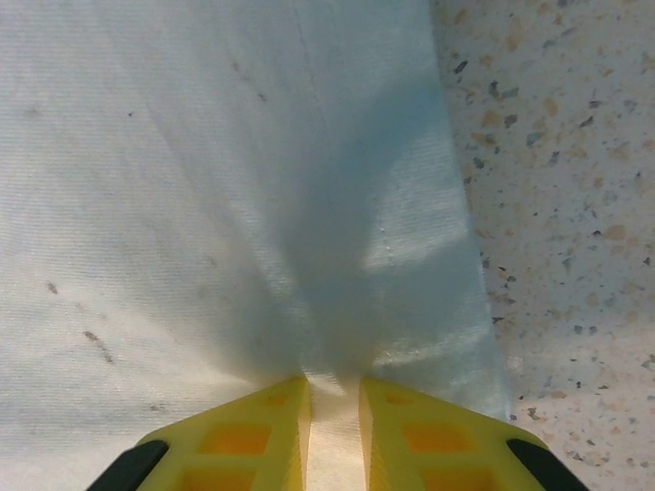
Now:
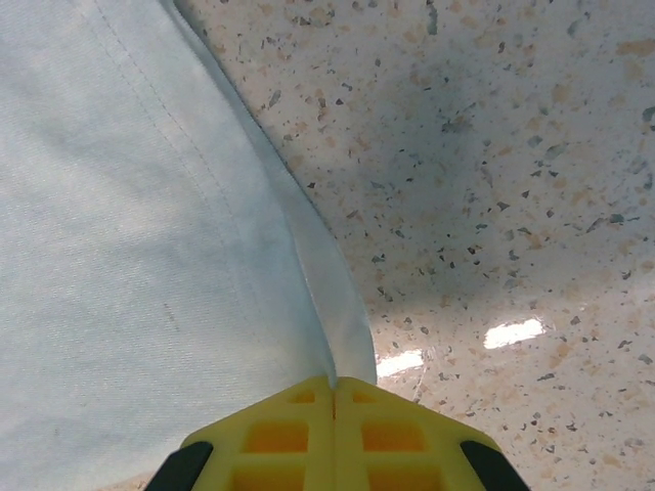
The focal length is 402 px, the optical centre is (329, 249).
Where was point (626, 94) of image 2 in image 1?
out of view
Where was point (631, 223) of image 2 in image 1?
out of view
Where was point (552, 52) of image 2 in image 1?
out of view
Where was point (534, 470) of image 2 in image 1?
out of view
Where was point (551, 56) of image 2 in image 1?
out of view
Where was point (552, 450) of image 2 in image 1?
out of view
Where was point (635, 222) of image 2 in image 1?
out of view
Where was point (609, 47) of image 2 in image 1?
out of view
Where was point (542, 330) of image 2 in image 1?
out of view
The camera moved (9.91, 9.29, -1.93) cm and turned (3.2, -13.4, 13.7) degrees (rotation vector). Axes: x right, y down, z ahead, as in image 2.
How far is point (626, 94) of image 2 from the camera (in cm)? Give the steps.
Same point in image 1: out of view, so can't triangulate
Estimated depth ~ 8.9 cm
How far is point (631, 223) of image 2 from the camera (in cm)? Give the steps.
Same point in image 1: out of view, so can't triangulate
Estimated depth ~ 9.6 cm
